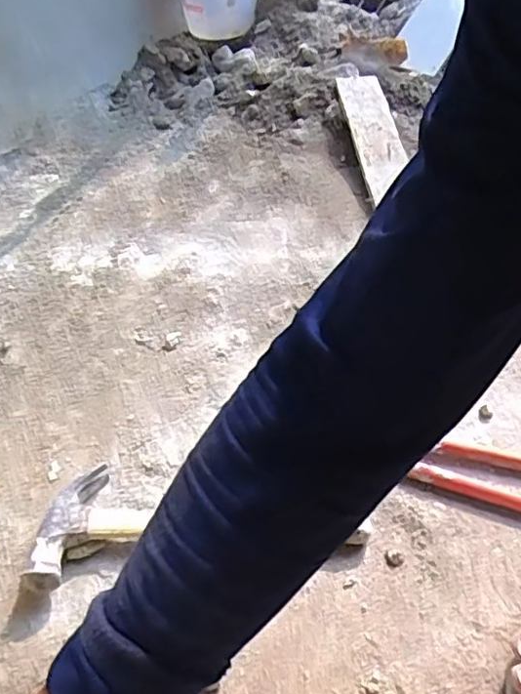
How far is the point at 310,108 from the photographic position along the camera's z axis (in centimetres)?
94.2

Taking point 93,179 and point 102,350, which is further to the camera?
point 93,179

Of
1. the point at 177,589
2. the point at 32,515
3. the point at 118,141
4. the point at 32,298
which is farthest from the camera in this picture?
the point at 118,141

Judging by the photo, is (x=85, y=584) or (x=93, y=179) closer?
(x=85, y=584)

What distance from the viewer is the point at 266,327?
0.680 metres

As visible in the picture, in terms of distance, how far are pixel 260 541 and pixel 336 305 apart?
0.123 metres

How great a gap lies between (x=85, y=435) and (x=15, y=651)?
186mm

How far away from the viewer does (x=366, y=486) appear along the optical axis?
316mm

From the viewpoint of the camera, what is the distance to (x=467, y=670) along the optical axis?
0.437m

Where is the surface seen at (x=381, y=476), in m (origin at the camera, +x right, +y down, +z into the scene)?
(0.063, 0.066, 0.316)

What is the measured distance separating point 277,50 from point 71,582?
0.936 metres

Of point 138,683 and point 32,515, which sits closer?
point 138,683

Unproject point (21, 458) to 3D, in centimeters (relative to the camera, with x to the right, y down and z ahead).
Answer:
(-21.6, 10.0, 57.3)

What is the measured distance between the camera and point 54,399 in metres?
0.618

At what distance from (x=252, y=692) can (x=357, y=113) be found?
76.9cm

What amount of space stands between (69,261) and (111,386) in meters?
0.225

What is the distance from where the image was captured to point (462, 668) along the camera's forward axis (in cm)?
43.8

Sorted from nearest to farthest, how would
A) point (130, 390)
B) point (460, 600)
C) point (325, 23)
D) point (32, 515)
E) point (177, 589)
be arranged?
point (177, 589) → point (460, 600) → point (32, 515) → point (130, 390) → point (325, 23)

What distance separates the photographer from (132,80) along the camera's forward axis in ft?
3.424

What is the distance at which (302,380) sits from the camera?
306 millimetres

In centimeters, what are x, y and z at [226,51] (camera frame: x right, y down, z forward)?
(-6.1, -53.1, 106.2)

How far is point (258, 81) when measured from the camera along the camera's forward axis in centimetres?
99.4

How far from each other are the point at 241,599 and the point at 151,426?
294 millimetres
